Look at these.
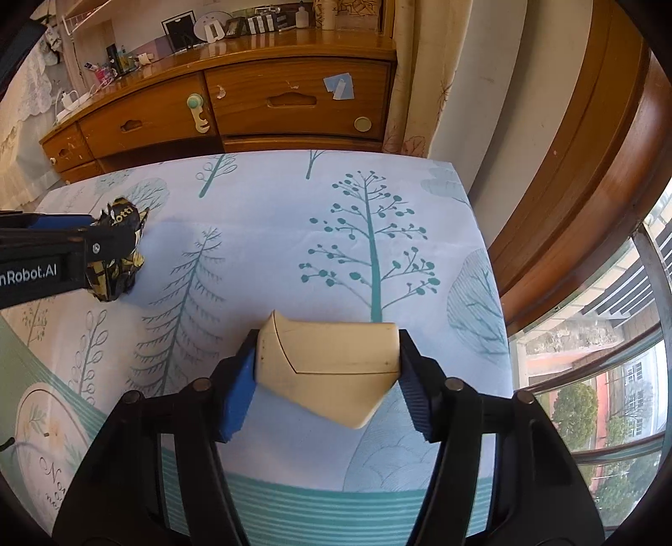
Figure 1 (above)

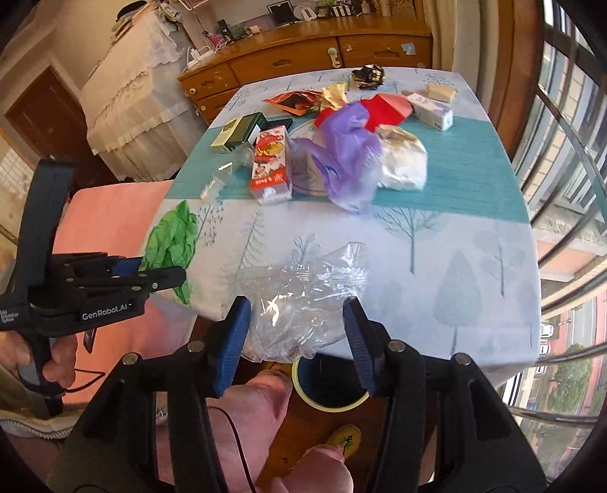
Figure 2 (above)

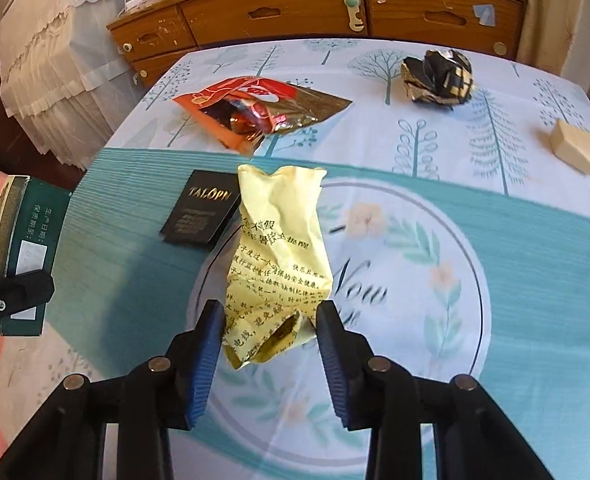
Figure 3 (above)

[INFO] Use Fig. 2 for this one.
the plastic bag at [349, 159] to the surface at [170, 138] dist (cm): 140.2
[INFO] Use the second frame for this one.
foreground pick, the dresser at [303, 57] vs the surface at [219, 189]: surface at [219, 189]
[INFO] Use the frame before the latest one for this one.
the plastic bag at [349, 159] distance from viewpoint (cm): 22.2
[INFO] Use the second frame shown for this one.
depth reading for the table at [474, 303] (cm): 18.7
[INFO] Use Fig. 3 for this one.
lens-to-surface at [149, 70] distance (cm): 81.4
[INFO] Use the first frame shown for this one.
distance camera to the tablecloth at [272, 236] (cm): 16.4
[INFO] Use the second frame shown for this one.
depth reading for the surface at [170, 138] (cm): 120.5
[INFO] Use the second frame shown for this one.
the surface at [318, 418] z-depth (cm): 66.7
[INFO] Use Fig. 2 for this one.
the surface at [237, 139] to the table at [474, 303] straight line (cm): 44.0
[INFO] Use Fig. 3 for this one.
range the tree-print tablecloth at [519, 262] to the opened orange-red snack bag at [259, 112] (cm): 22.9
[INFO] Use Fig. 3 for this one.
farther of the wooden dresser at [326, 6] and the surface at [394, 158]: wooden dresser at [326, 6]
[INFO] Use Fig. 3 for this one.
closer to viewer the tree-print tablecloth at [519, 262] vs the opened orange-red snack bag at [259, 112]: tree-print tablecloth
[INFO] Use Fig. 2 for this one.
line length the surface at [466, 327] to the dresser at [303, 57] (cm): 94.5
